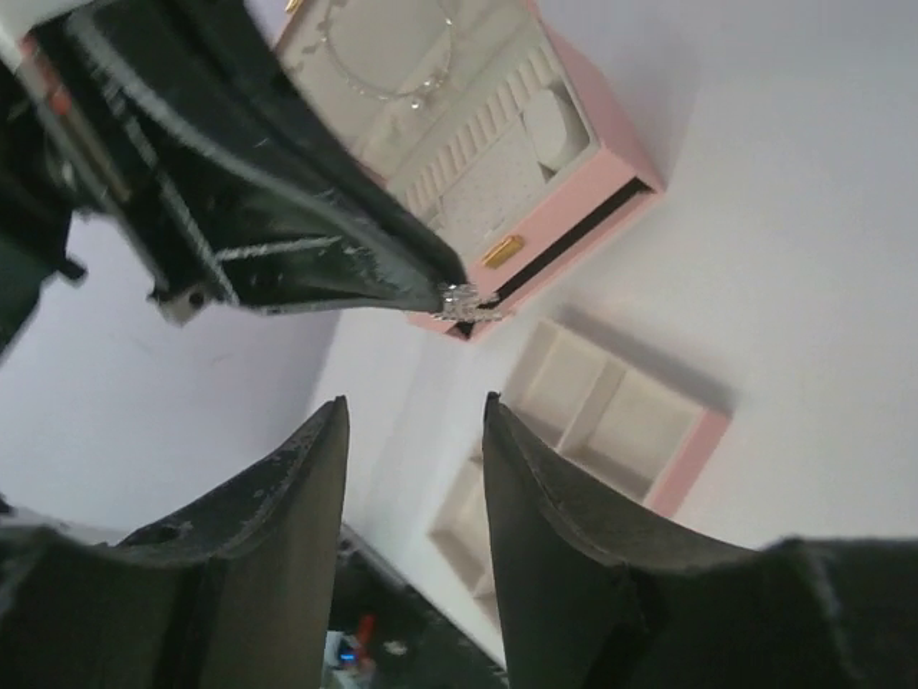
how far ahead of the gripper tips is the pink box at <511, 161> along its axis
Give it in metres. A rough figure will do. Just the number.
0.36
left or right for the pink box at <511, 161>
right
